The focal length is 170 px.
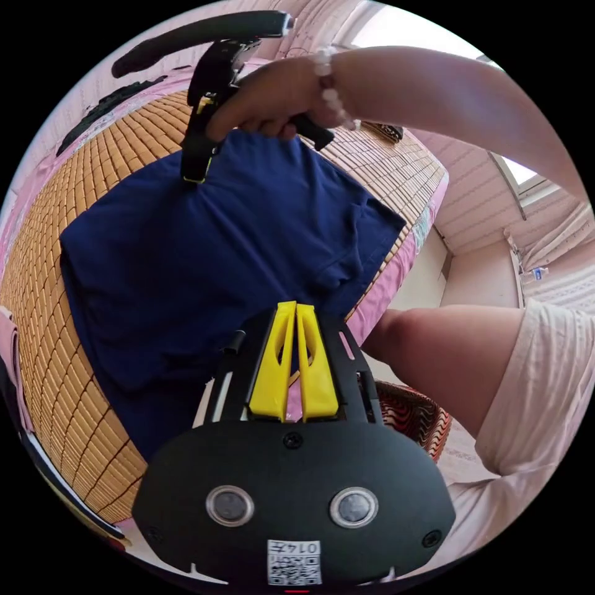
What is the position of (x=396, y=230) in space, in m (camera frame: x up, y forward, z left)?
(0.133, 0.276, -0.179)

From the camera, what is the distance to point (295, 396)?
0.593 feet

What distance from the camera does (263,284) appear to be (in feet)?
0.611

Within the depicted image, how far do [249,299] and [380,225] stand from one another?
0.251 meters

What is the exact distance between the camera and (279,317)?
107 millimetres

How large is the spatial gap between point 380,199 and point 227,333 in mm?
357

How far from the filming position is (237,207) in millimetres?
193

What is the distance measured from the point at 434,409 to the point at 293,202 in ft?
1.522

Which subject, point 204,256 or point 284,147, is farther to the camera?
point 284,147

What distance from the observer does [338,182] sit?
0.256 metres

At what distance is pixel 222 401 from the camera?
6.0cm

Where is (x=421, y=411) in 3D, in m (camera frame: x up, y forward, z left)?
(-0.209, 0.250, -0.239)

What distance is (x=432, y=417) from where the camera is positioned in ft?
0.810

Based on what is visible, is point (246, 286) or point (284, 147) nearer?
point (246, 286)

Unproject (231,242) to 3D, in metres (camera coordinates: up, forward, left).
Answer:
(0.070, 0.183, 0.077)

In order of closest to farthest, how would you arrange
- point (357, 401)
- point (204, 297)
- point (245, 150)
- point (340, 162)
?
point (357, 401) < point (204, 297) < point (245, 150) < point (340, 162)

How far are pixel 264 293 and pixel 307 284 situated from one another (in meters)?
0.051

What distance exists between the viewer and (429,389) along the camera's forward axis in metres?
0.232

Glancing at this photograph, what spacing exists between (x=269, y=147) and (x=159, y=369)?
0.367 meters

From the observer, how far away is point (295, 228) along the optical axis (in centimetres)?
21.3

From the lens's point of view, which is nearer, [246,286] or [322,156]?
[246,286]

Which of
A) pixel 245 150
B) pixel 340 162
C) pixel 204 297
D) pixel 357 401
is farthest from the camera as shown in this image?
pixel 340 162

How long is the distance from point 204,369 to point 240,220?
173 mm
